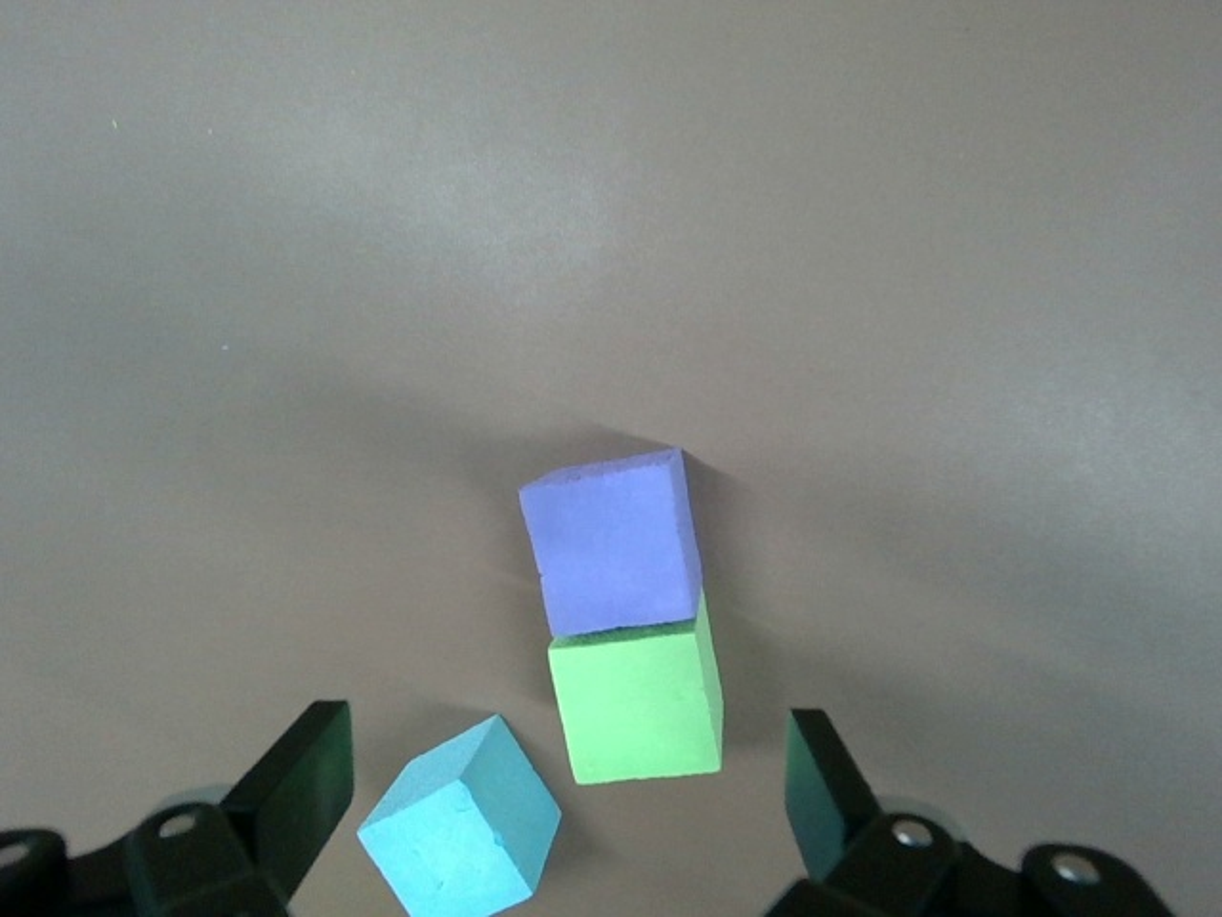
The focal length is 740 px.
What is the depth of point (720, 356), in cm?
32.8
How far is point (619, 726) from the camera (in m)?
0.297
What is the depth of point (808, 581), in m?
0.336
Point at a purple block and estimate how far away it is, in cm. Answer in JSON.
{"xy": [608, 524], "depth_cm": 28.7}
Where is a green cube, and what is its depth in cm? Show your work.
Location: (638, 688)
Opposite edges: (627, 629), (653, 776)
Apparent size = sqrt((653 - 627)**2 + (776 - 629)**2) = 149 px
True size ~ 6.1 cm
Distance = focal length * true size / apparent size = 740 * 6.1 / 149 = 30.3 cm
